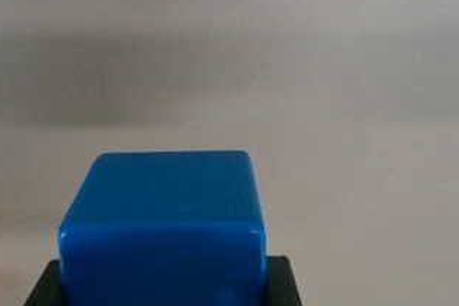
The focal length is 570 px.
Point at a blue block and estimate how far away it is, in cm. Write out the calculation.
Location: (161, 234)
Edge pixels: (62, 278), (265, 273)
Span in pixels = √((265 - 62)² + (278 - 273)²) = 203 px
Real span ≈ 4.8 cm
Depth = focal length × real span / span in pixels = 570 × 4.8 / 203 = 13.5 cm
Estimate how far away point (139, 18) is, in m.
0.301
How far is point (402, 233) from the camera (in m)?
0.363
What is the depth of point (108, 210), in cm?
13.8
